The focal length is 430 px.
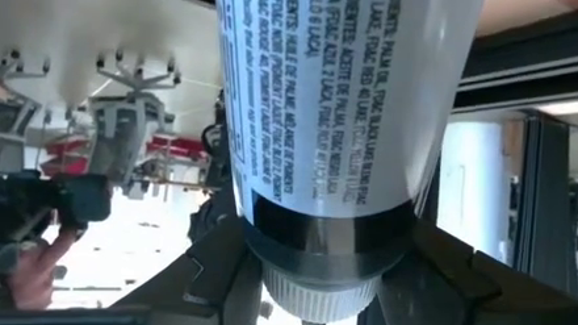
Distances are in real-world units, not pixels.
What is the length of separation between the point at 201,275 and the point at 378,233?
30mm

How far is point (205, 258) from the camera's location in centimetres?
7.4

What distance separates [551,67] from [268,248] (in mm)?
177

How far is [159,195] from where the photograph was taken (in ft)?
13.960

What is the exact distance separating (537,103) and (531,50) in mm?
69

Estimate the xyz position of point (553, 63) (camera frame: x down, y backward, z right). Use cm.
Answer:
(-4.3, -18.7, 11.7)

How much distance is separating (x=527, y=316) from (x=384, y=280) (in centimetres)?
4.3

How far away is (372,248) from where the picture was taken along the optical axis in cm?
7.5

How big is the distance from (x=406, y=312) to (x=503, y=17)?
0.164 metres

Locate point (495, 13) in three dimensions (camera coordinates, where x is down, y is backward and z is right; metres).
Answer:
(-0.066, -0.189, 0.092)

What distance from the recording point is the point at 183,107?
345.9 centimetres

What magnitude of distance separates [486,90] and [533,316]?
0.238 metres

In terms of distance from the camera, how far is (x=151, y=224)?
4239 mm

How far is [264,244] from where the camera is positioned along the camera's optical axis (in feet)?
0.258

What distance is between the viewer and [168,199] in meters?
4.311

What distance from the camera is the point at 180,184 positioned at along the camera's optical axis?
435.8 centimetres

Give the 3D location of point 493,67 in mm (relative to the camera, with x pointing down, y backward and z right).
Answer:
(-47, -211, 101)

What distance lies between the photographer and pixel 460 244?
7.8cm
